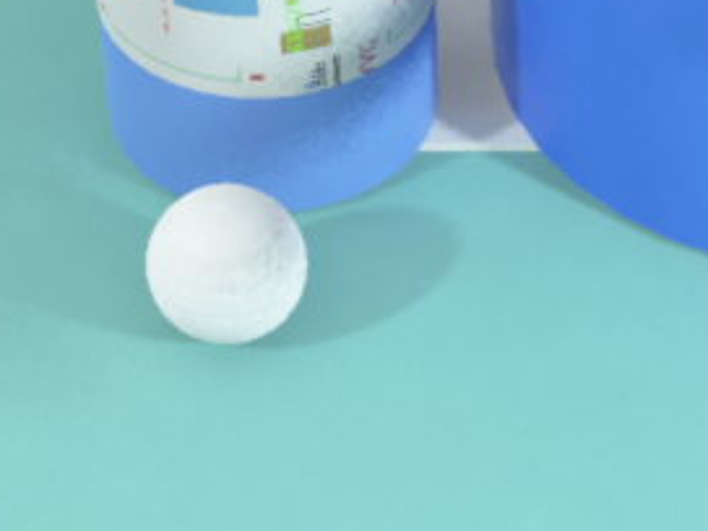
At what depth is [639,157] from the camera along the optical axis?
3.217 ft

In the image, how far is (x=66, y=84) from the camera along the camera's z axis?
1.05 m

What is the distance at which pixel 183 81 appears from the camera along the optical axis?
98.0 cm

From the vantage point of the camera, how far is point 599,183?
39.36 inches

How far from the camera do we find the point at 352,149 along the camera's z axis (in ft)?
3.27
